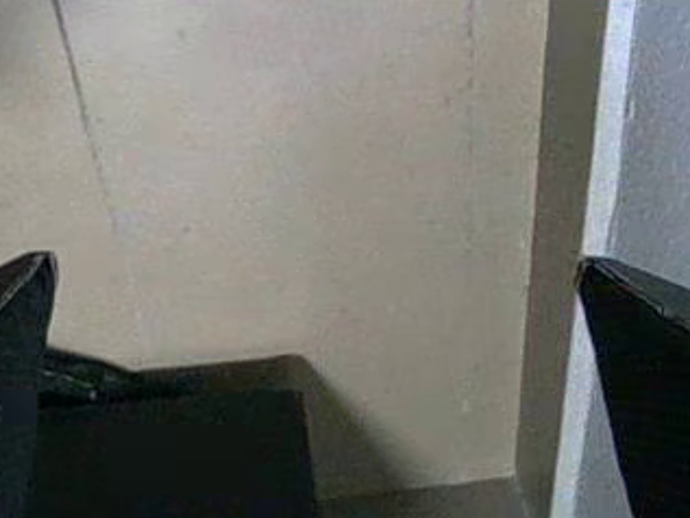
What's the distance from my viewpoint to the tiled floor at (x=270, y=72), in m? A rough figure will do.
=> 0.62m.
Work out how far the tiled floor at (x=270, y=72) is from the point at (x=658, y=310). I need it in m. A rough figure will do.
=> 0.55m.
i need the depth for the point at (x=373, y=284)
I need it in m. A rough figure will do.
=> 0.73m.
Guess how far the point at (x=658, y=310) is from the lens. I need it in m. A rough figure will do.
=> 0.10m.
What's the front-to-back distance from the point at (x=582, y=72) to the point at (x=297, y=279), relative to the camera, in m? A rough figure will do.
=> 0.11m.
